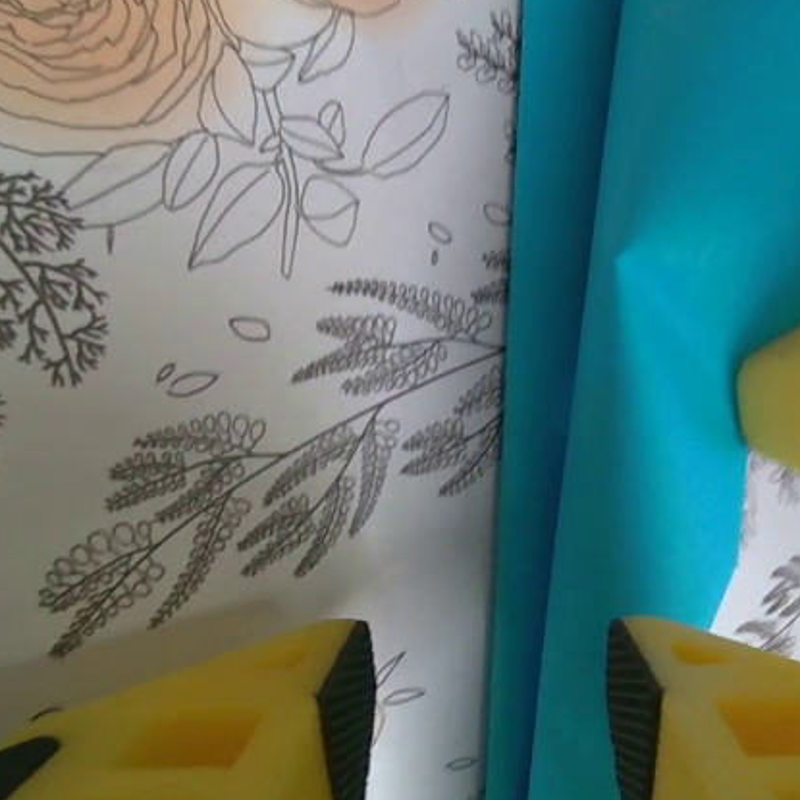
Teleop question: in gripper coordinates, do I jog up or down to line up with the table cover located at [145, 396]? The gripper should go up.
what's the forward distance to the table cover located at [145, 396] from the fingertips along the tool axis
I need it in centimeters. 0.9 cm ahead.
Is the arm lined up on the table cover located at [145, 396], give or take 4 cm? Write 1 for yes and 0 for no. 0
